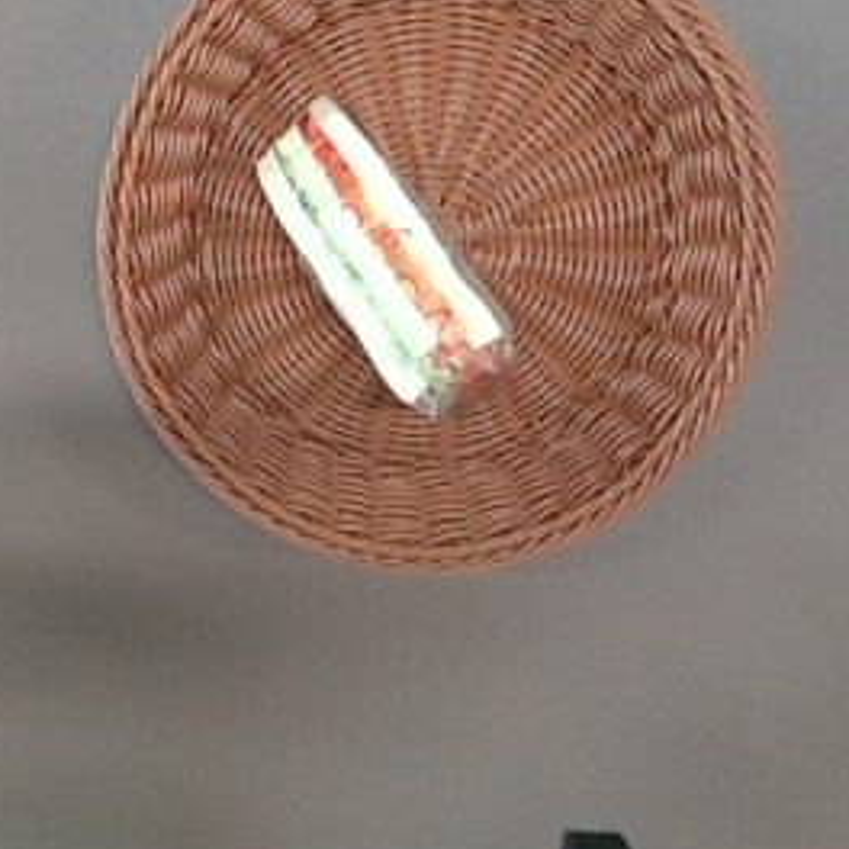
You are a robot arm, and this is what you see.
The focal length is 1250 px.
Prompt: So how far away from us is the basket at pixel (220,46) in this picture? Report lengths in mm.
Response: Estimated at 538 mm.

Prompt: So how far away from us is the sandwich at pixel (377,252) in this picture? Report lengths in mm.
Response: Estimated at 502 mm.

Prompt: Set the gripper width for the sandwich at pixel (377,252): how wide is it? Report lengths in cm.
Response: Somewhere near 5.0 cm.

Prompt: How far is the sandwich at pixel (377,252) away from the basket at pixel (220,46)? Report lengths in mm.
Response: They're about 121 mm apart.

